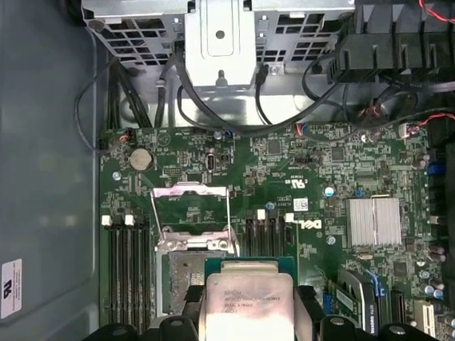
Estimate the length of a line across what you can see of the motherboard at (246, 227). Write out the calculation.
Actual size ≈ 29.3 cm
Opposite edges: (101, 224), (431, 233)
Size in the image = √((431 − 101)² + (233 − 224)²) = 330 px
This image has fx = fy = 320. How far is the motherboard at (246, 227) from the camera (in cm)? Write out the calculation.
Distance from the camera = focal length × actual size / size in the image = 320 × 29.3 / 330 = 28.4 cm
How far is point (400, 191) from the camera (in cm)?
28.8
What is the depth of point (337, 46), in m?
0.23
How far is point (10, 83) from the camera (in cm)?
17.8
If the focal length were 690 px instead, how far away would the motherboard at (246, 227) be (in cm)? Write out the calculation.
Distance from the camera = focal length × actual size / size in the image = 690 × 29.3 / 330 = 61.3 cm
